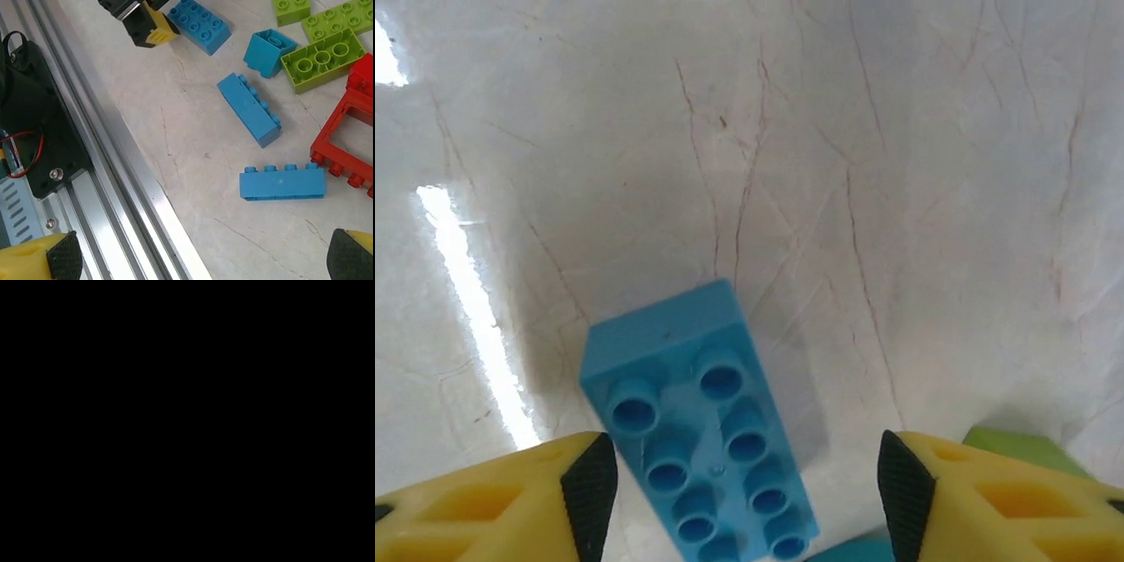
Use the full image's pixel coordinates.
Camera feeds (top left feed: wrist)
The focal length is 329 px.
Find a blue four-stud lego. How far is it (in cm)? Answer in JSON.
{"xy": [282, 182], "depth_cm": 24.8}
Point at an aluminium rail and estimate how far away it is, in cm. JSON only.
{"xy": [128, 200], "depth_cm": 32.0}
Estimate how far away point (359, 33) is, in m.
0.296
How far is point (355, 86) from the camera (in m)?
0.265
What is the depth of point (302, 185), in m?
0.243
